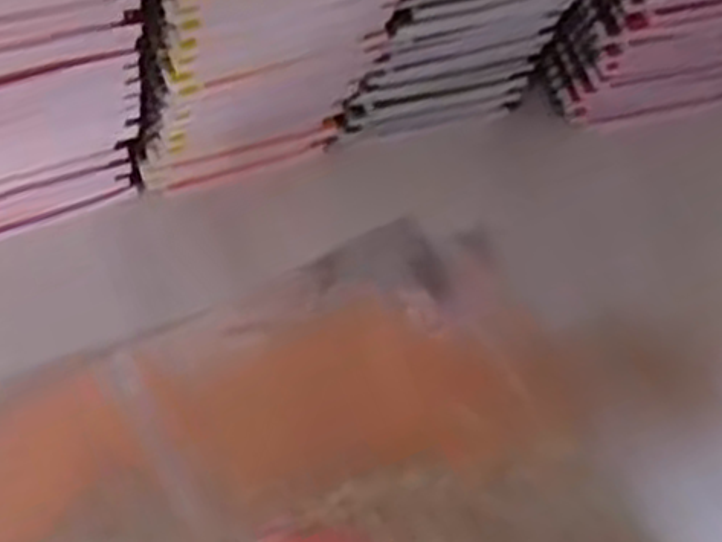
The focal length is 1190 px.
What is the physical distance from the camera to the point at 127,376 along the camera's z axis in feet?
1.677

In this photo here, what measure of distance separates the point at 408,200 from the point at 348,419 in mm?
114

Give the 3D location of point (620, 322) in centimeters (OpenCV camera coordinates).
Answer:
(11.4, 2.1, 56.6)

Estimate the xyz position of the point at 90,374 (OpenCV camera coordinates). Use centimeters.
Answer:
(-11.6, 4.5, 50.8)

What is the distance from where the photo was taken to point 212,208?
554mm

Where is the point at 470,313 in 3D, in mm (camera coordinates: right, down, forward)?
(48, 18, 553)

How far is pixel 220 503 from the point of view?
49.0 cm

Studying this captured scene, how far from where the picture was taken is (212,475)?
49.4 centimetres

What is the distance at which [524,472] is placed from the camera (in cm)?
52.4

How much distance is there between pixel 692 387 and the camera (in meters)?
0.557

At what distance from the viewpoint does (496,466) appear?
0.522 metres

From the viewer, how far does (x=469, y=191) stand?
57.4cm

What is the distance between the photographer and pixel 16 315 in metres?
0.515

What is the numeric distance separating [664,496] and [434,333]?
0.112 meters

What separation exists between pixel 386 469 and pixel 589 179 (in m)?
0.177

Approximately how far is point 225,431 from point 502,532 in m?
0.117
